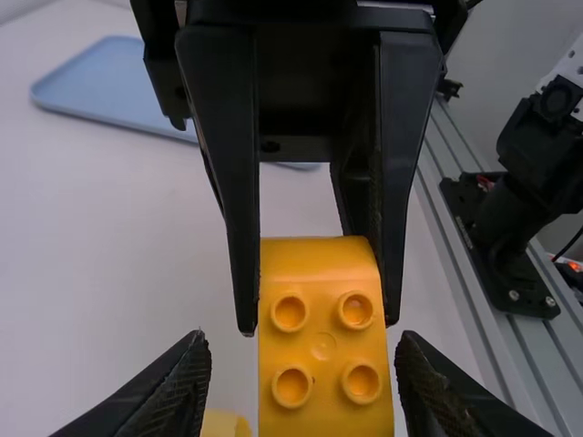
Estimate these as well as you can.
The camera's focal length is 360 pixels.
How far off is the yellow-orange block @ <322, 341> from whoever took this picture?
From where the picture was taken, the yellow-orange block @ <322, 341> is about 8.3 centimeters away.

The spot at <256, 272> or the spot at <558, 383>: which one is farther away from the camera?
Of the pair the spot at <256, 272> and the spot at <558, 383>, the one farther out is the spot at <558, 383>.

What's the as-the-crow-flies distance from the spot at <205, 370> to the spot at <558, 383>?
A string stretched from the spot at <205, 370> to the spot at <558, 383> would measure 35.6 centimeters.

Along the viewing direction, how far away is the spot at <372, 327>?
Measured from the camera, the spot at <372, 327> is 8.4 centimeters away.

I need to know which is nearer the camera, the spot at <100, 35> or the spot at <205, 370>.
Out of the spot at <100, 35> and the spot at <205, 370>, closest to the camera is the spot at <205, 370>.

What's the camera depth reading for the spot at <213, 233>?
The spot at <213, 233> appears at a camera distance of 35.9 centimeters.

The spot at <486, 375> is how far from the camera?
The distance from the camera to the spot at <486, 375> is 32.0 centimeters.

